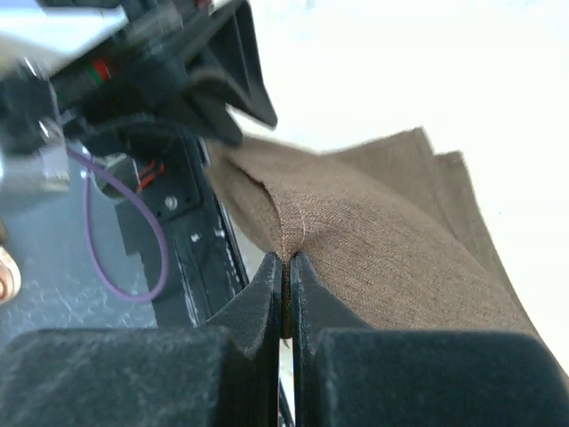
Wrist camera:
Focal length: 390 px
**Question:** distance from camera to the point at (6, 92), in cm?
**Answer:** 12 cm

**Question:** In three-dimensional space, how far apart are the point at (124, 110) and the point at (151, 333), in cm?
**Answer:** 18 cm

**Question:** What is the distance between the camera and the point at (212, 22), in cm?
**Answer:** 18 cm

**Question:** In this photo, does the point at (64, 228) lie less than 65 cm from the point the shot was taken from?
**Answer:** yes

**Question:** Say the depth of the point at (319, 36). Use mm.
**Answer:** 411 mm

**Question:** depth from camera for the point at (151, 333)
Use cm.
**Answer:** 3 cm

